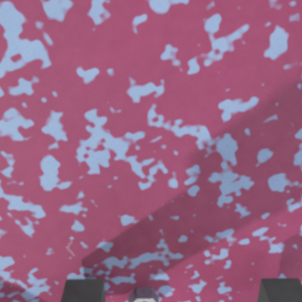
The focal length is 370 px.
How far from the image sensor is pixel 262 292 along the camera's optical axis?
121 millimetres

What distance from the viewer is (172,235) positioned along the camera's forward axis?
12.4cm

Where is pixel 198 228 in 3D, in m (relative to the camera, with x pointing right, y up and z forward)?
(0.016, -0.025, 0.123)

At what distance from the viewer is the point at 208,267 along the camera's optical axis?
0.133 meters

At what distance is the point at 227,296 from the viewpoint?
0.141 meters

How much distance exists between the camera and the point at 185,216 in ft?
0.395

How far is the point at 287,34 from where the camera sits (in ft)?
0.305

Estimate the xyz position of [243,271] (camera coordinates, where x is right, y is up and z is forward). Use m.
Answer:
(0.033, -0.043, 0.135)

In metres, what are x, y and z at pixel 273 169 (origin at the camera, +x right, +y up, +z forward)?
(0.037, -0.006, 0.114)

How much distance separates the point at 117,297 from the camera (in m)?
0.137

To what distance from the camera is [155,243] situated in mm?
125

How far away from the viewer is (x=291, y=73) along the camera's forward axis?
0.323 ft
